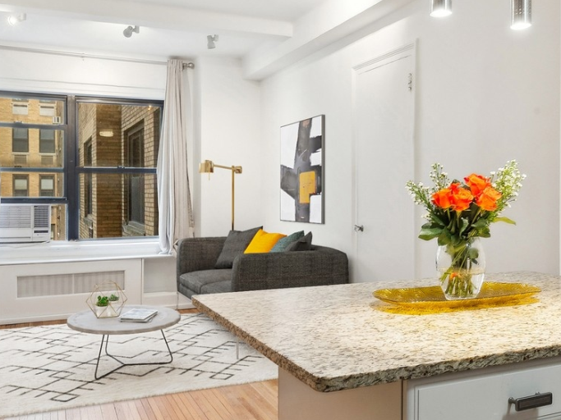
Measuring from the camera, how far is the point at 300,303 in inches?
73.5

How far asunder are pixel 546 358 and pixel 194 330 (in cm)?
426

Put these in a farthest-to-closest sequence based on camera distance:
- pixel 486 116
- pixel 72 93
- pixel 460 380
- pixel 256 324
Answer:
1. pixel 72 93
2. pixel 486 116
3. pixel 256 324
4. pixel 460 380

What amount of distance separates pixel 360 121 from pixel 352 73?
0.41 metres

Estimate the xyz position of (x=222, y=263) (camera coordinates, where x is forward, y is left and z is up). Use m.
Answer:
(5.81, 0.56, -0.52)

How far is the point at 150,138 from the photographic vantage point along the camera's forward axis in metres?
6.82

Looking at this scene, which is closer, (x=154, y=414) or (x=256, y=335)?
(x=256, y=335)

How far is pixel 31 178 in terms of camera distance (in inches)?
249

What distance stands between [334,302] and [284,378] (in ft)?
0.93

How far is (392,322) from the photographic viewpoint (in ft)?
5.29

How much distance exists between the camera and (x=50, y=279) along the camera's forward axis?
19.5 ft

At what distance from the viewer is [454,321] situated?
1648 millimetres

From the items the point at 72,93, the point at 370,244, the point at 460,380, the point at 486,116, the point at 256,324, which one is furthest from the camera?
the point at 72,93

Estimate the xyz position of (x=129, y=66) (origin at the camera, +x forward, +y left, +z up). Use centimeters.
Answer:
(649, 165, 157)

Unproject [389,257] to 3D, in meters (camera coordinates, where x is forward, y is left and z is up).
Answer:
(4.14, -0.77, -0.33)

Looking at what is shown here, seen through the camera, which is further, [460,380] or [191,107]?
[191,107]

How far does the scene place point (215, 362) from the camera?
4423 millimetres

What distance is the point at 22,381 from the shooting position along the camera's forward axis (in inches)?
158

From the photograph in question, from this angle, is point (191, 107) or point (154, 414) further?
point (191, 107)

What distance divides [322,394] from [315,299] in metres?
0.40

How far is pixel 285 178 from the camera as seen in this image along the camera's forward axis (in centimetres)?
579

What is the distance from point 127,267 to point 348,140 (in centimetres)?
286

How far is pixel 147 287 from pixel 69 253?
886 millimetres
